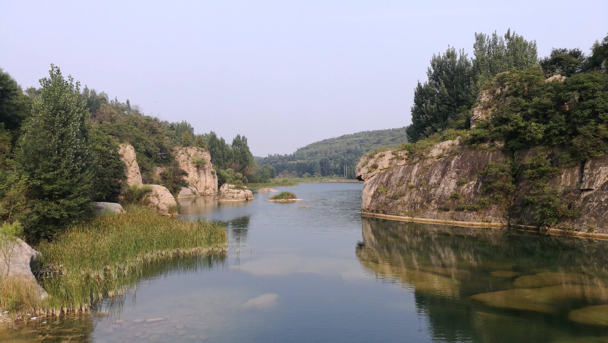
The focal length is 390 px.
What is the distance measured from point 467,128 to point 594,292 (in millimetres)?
28798

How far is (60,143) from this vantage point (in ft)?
70.7

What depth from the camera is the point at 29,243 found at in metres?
19.0

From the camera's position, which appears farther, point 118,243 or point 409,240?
point 409,240

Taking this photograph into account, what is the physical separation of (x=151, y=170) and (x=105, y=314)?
5206cm

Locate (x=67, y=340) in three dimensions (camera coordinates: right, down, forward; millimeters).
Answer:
(-6648, 4751, 11000)

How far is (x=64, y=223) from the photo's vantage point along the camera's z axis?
68.1 ft

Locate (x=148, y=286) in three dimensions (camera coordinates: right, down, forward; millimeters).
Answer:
(-6532, 4813, 16391)

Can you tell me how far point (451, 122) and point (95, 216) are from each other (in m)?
41.1

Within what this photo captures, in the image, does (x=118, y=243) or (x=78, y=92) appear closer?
(x=118, y=243)

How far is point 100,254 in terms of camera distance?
17.1 meters

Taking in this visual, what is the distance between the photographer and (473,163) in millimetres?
33969

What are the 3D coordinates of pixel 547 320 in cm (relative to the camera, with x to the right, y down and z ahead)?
(766, 470, 1227)

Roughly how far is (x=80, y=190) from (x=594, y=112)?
33.4 m

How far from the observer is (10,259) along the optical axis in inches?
526

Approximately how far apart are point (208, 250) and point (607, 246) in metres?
23.0

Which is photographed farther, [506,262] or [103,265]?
[506,262]

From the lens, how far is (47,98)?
71.6 ft

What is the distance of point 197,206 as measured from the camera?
5394 centimetres

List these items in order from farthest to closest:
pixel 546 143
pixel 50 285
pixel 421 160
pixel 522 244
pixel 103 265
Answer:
pixel 421 160 > pixel 546 143 > pixel 522 244 > pixel 103 265 > pixel 50 285

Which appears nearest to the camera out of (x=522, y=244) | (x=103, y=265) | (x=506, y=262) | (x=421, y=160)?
(x=103, y=265)

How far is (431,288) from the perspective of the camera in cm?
1608

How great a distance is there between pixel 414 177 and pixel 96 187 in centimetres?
2855
